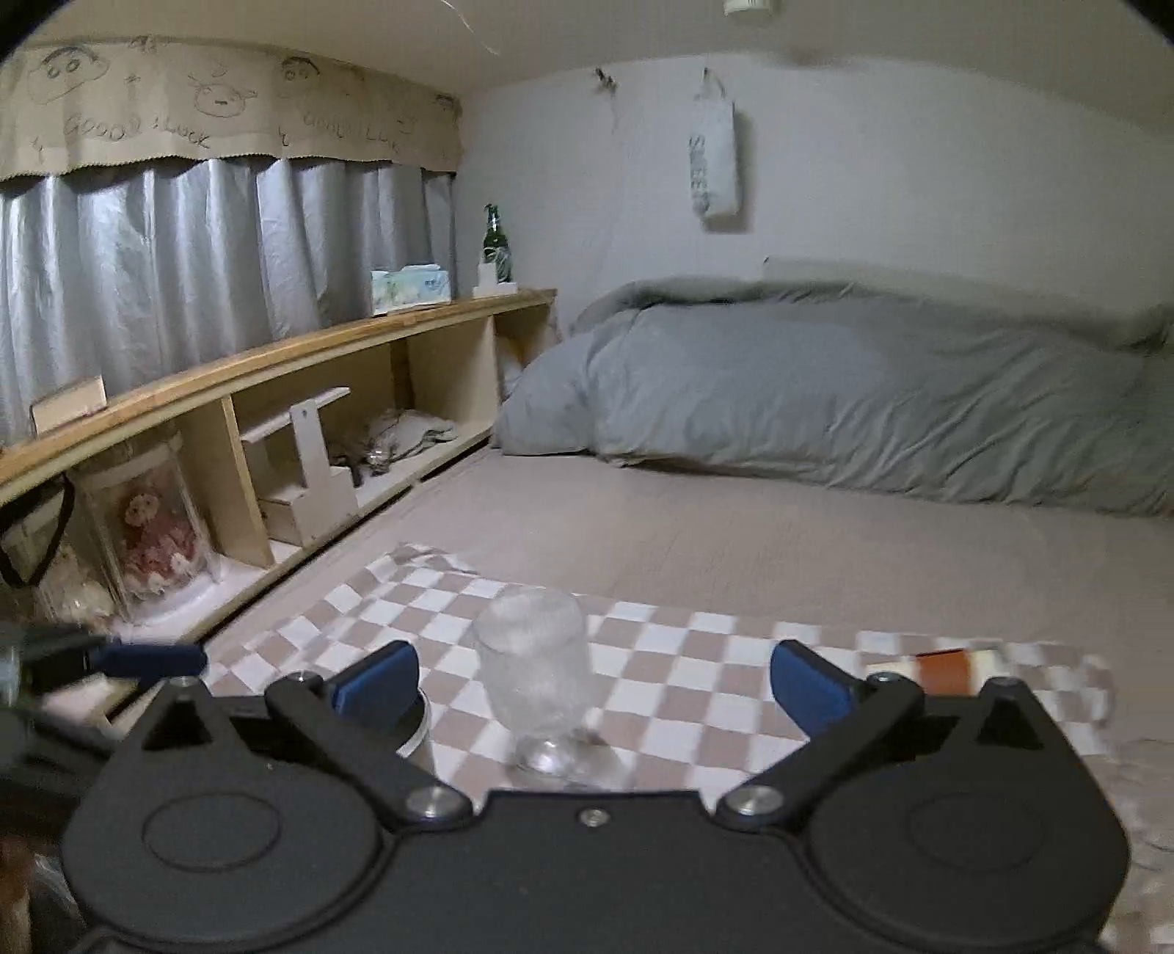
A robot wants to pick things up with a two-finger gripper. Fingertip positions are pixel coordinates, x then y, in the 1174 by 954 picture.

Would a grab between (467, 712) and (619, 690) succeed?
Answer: No

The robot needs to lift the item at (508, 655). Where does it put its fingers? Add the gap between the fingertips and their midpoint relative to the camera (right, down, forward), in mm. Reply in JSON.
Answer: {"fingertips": [[467, 666], [602, 644]], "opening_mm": 90, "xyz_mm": [-42, 95, 342]}

